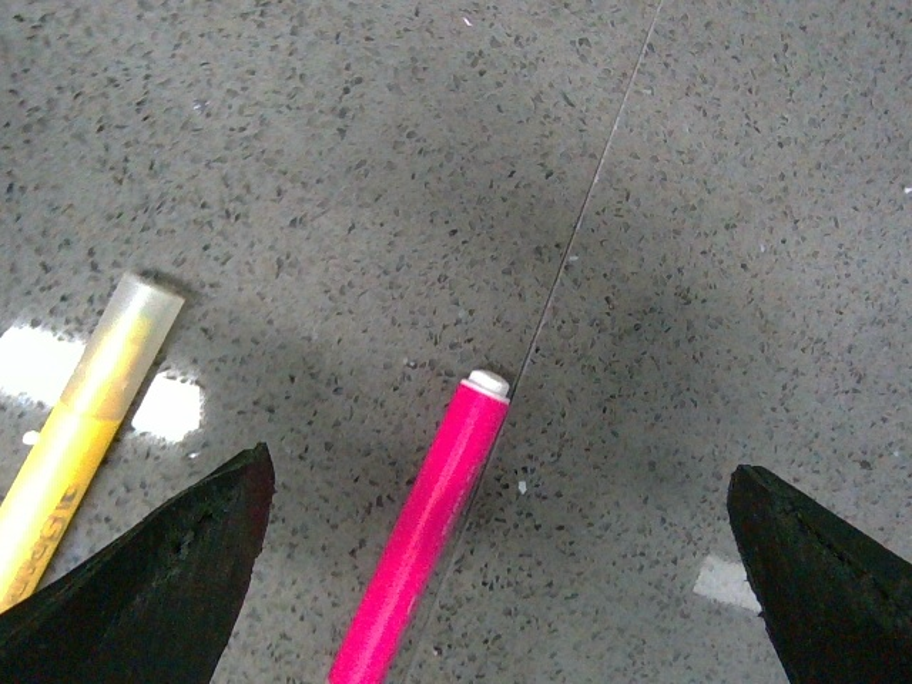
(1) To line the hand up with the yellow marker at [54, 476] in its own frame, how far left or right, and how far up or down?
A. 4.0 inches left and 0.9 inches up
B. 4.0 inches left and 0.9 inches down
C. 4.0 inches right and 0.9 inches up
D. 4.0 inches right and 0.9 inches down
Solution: B.
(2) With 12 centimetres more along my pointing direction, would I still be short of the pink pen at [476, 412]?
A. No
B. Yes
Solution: A.
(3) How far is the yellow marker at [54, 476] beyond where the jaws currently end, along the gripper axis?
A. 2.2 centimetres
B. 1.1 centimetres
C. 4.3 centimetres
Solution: A.
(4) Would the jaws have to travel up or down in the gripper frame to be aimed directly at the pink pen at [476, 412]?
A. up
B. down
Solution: B.
